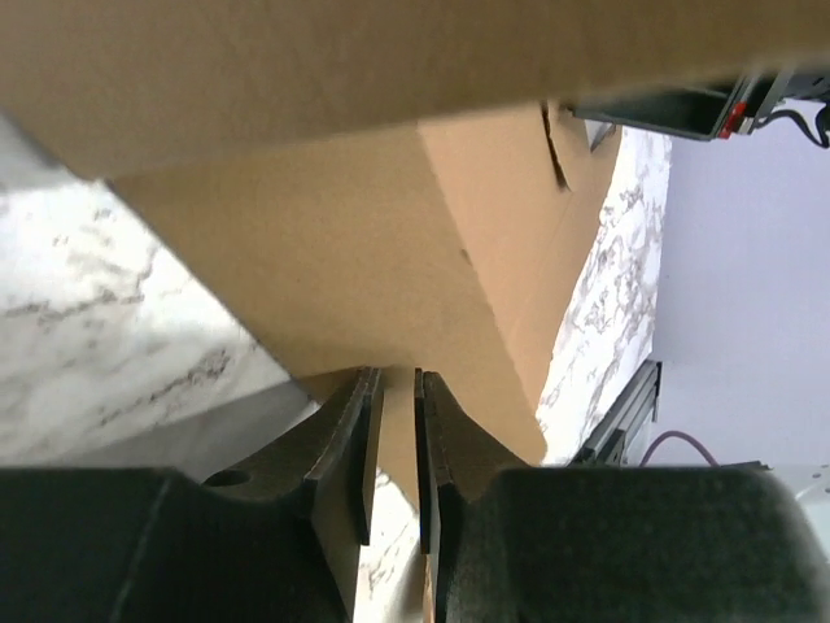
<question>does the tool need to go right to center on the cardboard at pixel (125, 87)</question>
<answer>No</answer>
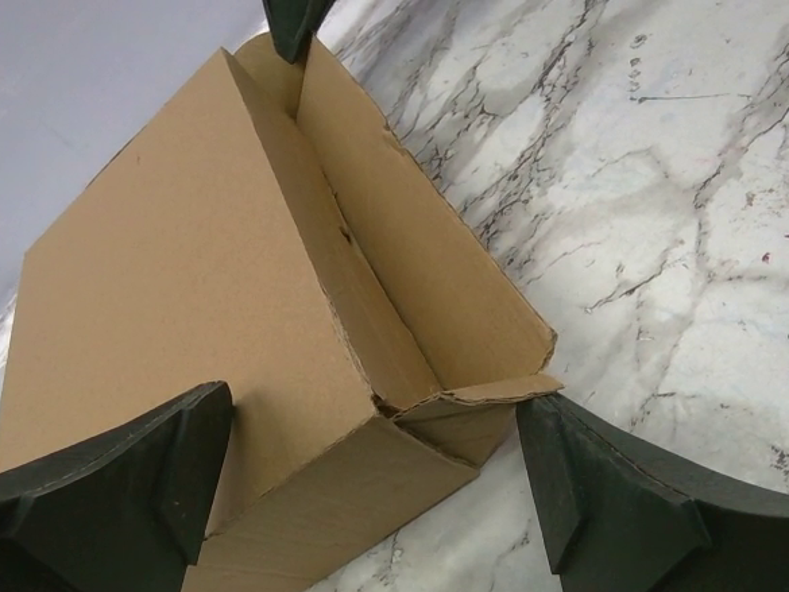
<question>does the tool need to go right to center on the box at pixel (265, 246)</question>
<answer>No</answer>
